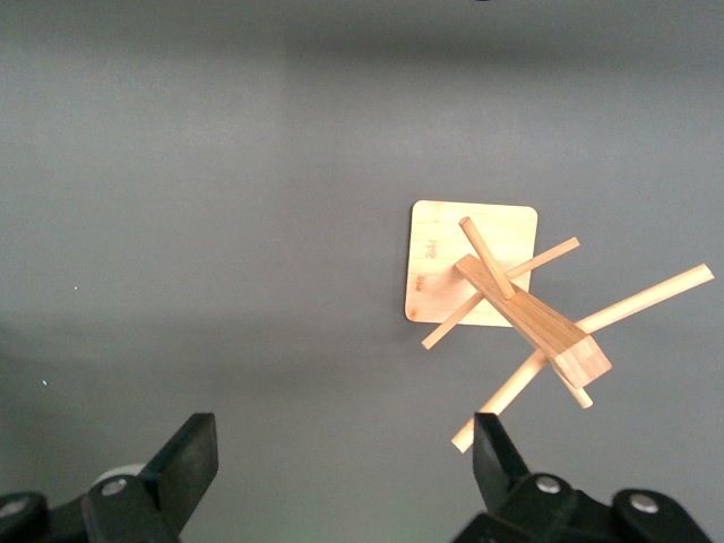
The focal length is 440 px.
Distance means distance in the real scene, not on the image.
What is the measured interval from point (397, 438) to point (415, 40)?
0.537 m

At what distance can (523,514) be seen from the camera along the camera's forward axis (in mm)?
94

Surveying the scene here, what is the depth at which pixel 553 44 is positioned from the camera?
0.540m

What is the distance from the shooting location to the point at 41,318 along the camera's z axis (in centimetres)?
60.8

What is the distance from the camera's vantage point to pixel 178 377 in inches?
24.39

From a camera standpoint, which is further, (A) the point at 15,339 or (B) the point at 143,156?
(A) the point at 15,339

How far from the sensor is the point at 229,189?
0.575 meters

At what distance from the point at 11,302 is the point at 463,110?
667mm

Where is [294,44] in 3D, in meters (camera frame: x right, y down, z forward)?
(-0.088, -0.286, 0.544)

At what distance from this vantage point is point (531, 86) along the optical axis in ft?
1.800

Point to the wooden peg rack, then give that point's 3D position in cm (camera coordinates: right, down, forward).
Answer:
(509, 300), at (11.9, 2.2, 36.0)

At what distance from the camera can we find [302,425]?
0.630m

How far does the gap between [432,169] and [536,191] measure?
0.140 m

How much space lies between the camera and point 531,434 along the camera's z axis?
62.9 cm

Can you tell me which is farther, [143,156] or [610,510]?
[143,156]

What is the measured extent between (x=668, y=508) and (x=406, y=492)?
2.028 feet

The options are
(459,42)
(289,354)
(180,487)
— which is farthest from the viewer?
(289,354)

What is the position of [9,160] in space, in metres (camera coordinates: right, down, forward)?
(-0.469, -0.149, 0.572)
